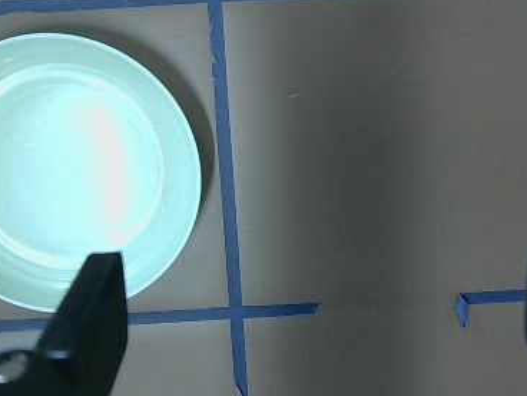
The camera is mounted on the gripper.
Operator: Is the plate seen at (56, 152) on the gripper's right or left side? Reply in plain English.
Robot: In this image, the plate seen at (56, 152) sits on the gripper's left.
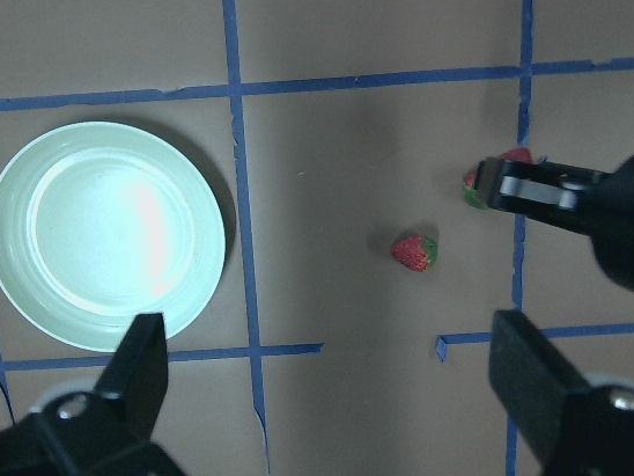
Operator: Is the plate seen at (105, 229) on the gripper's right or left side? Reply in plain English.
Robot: In this image, the plate seen at (105, 229) sits on the gripper's left.
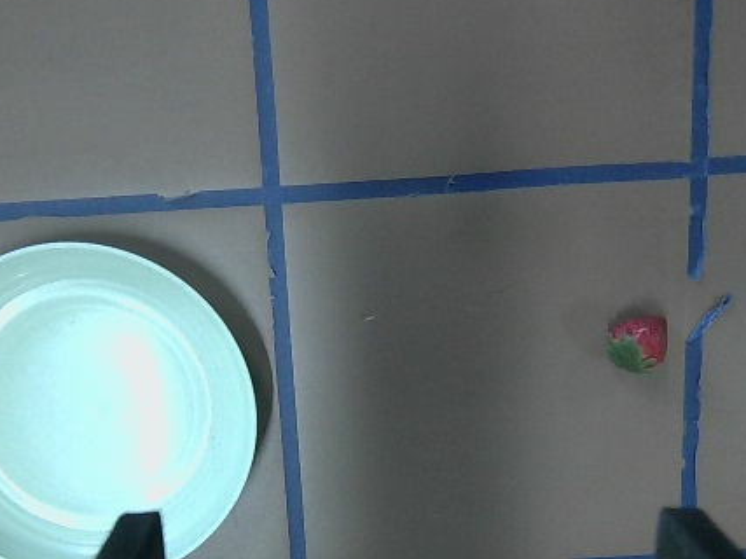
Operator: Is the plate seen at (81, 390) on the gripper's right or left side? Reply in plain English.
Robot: In this image, the plate seen at (81, 390) sits on the gripper's left.
